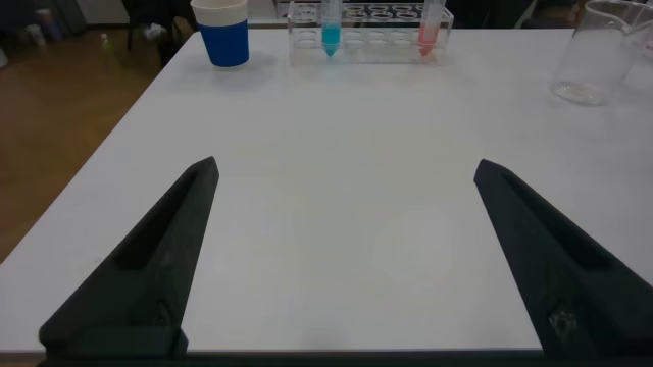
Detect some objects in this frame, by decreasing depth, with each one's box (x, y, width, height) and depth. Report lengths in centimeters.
1. clear test tube rack: [288, 2, 166, 63], 51.4 cm
2. tube with red liquid: [417, 0, 29, 57], 48.4 cm
3. tube with blue liquid: [321, 0, 20, 57], 47.1 cm
4. blue paper cup: [191, 0, 58, 67], 44.6 cm
5. glass beaker: [550, 0, 103, 105], 37.9 cm

